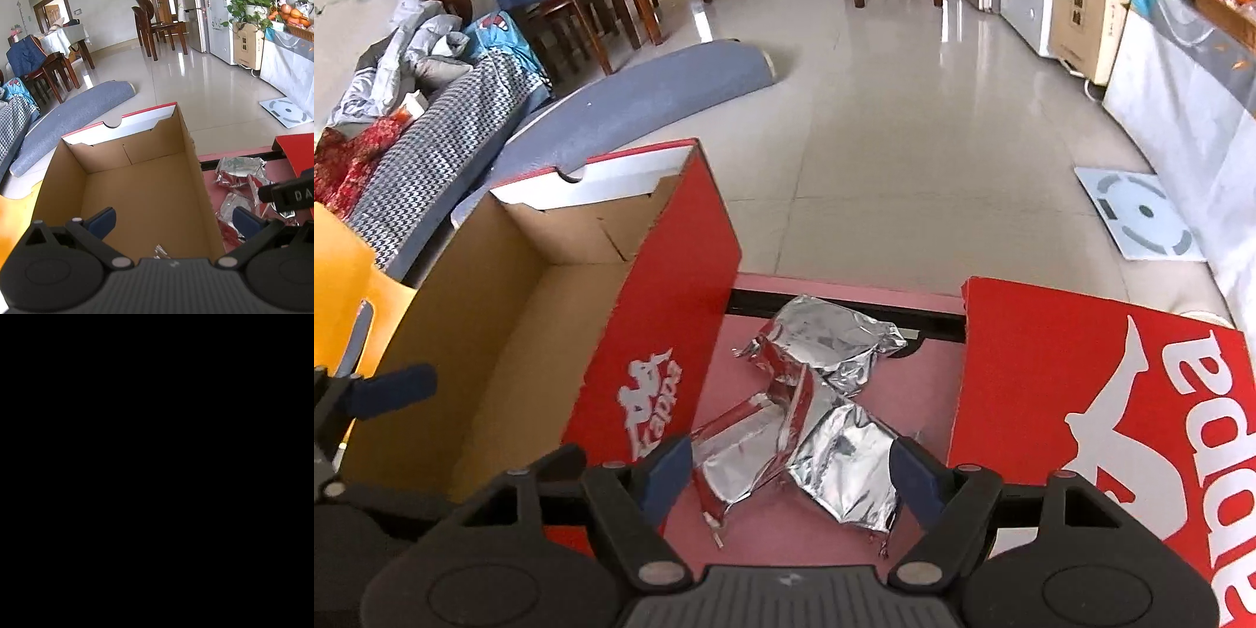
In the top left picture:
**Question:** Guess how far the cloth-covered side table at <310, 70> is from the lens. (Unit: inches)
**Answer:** 23.1 inches

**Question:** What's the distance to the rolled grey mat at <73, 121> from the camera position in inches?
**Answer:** 40.0 inches

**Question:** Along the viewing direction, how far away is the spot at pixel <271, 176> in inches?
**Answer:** 11.0 inches

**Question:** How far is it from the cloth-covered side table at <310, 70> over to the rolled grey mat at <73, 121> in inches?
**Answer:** 54.2 inches

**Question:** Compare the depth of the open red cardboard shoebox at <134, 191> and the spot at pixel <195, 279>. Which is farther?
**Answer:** the open red cardboard shoebox at <134, 191>

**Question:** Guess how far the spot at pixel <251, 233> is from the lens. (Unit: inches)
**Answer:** 3.8 inches

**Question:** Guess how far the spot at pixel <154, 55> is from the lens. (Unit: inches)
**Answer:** 69.9 inches

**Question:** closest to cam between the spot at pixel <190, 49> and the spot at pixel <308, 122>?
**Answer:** the spot at pixel <308, 122>

